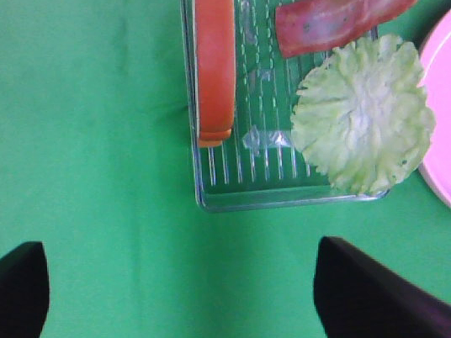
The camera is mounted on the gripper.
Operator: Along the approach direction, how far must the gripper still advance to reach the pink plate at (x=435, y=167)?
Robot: 19.1 cm
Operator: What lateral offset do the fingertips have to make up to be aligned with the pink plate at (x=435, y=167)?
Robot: Right by 19.6 cm
